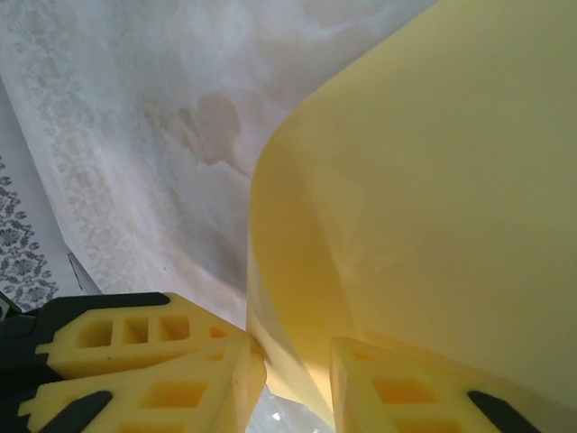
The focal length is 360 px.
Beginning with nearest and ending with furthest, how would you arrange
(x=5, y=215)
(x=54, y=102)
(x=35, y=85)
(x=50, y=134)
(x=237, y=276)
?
(x=237, y=276), (x=54, y=102), (x=35, y=85), (x=50, y=134), (x=5, y=215)

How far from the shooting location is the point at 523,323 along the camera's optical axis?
0.065m

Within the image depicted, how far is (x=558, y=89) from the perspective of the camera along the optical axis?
5.1cm

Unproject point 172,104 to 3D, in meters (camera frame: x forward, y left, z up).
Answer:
(0.138, 0.046, 0.046)

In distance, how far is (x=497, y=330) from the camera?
0.223 feet

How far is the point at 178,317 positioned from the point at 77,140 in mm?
219

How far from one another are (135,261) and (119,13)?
0.582ft

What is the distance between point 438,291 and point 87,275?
0.572m

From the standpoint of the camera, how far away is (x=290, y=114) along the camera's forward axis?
0.304 feet

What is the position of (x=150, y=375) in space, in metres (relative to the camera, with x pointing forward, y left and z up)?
(0.070, 0.027, -0.031)

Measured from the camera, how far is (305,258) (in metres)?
0.096

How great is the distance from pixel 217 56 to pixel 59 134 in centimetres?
27.7

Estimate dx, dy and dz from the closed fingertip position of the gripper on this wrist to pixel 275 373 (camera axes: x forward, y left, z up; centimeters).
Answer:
(1.5, 0.5, -1.2)

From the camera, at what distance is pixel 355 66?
0.238 feet

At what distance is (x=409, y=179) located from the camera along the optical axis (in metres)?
0.069

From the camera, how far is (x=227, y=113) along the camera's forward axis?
113mm

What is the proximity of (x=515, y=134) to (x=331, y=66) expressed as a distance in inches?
1.59

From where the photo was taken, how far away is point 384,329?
8.6cm

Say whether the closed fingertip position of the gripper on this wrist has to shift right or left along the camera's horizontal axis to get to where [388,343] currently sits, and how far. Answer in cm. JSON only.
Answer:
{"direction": "right", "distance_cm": 2.4}

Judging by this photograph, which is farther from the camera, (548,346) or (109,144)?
(109,144)

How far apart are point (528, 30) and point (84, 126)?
266mm

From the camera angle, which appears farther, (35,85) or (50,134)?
(50,134)

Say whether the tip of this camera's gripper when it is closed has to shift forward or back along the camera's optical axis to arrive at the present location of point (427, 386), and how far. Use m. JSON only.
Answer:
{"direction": "back", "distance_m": 0.028}

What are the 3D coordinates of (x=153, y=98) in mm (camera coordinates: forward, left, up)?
(149, 57, 51)

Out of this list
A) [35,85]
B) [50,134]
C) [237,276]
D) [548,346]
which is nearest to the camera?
[548,346]

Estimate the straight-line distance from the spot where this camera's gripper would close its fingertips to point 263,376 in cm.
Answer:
2.2

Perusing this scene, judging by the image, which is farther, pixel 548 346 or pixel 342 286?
pixel 342 286
